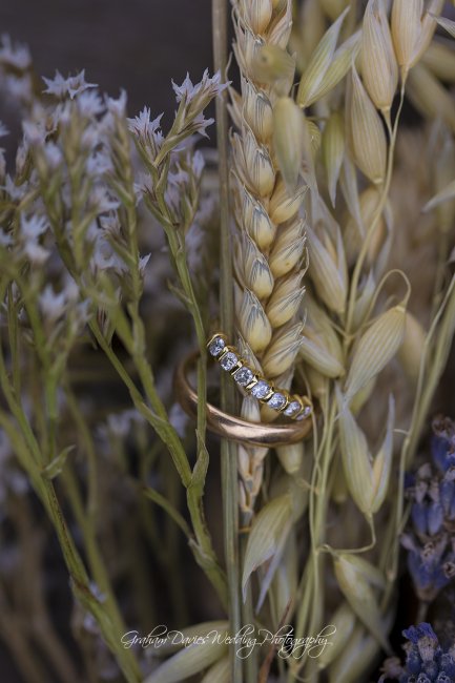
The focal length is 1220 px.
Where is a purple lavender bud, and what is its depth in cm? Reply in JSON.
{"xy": [419, 574], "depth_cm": 21.1}
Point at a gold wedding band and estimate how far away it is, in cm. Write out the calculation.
Position in the image: (233, 421)
Edges: (174, 387), (295, 442)
Size in the image = √((295 − 174)² + (442 − 387)²) = 133 px
Physical size ≈ 2.1 cm
Distance from the camera = focal length × physical size ÷ size in the image = 1220 × 2.1 ÷ 133 = 19.3 cm
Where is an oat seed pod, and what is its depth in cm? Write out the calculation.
Position in the image: (362, 461)
Edges: (338, 392), (372, 514)
Size in the image = √((372 − 338)² + (514 − 392)²) = 127 px
Physical size ≈ 2.1 cm
Distance from the camera = focal length × physical size ÷ size in the image = 1220 × 2.1 ÷ 127 = 20.2 cm
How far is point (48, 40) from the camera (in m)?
0.273
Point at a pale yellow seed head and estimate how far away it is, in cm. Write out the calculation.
Position in the image: (288, 140)
Edges: (286, 98), (291, 192)
Size in the image = √((291 − 286)² + (192 − 98)²) = 94 px
Physical size ≈ 1.3 cm
Distance from the camera = focal length × physical size ÷ size in the image = 1220 × 1.3 ÷ 94 = 16.9 cm
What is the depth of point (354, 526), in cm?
22.4
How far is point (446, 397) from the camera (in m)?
0.239
